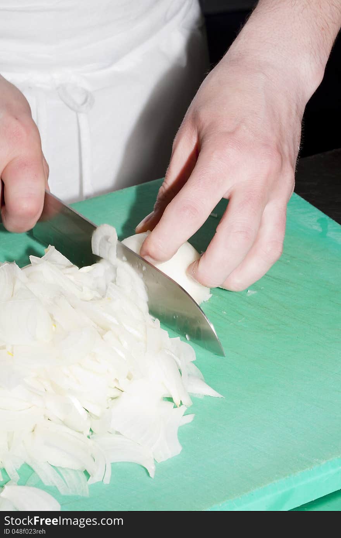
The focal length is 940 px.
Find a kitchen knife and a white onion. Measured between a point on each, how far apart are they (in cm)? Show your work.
Kitchen knife: pixel (156, 281), depth ≈ 74.6 cm
White onion: pixel (176, 266), depth ≈ 76.1 cm
Offset in the image plane ≈ 2.0 cm
Depth offset = 76.1 - 74.6 = 1.5 cm
Straight-line distance = √(offset in the image plane² + depth offset²) = √(2.0² + 1.5²) = 2.5 cm
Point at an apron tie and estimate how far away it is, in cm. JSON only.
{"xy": [81, 109], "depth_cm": 91.8}
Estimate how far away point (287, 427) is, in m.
0.68
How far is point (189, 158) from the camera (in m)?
0.77
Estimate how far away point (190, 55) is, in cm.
101.4
